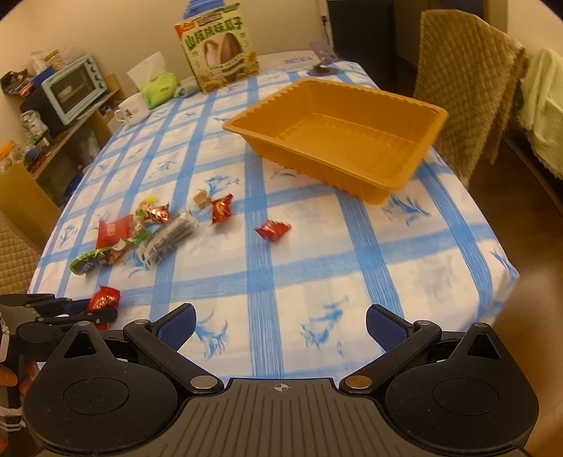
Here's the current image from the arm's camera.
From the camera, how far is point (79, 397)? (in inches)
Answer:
~1.6 inches.
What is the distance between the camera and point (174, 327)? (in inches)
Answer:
~4.0 inches.
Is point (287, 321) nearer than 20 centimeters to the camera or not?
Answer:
No.
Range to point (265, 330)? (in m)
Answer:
~0.237 meters.
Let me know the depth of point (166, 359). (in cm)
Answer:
~6.5 centimeters.
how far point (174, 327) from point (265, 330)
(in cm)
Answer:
~14.6 centimeters.
